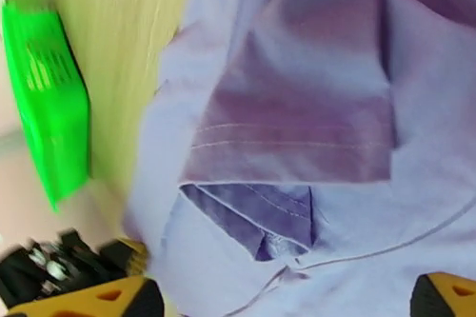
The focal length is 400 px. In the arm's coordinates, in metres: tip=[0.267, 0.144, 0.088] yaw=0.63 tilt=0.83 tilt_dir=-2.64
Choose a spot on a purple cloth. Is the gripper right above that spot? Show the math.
Purple cloth: pixel (405, 91)
Spot straight below the gripper: (444, 177)
Offset right in the image ≈ -0.022 m
Offset up in the image ≈ 0.028 m
Image right, in the arm's axes = (cos(yaw), sin(yaw)) = (cos(0.63), sin(0.63)) = (0.808, 0.589)
Image up, in the arm's axes = (-sin(yaw), cos(yaw)) = (-0.589, 0.808)
Move = offset right · image right + offset up · image up = -0.022 · (0.808, 0.589) + 0.028 · (-0.589, 0.808) = (-0.034, 0.010) m
New position = tip + move = (0.267, 0.144) + (-0.034, 0.010) = (0.233, 0.154) m
Length of the move = √((-0.034)² + 0.010²) = 0.035 m
Lined up (within 0.02 m)? 0.035 ≥ 0.02, so no
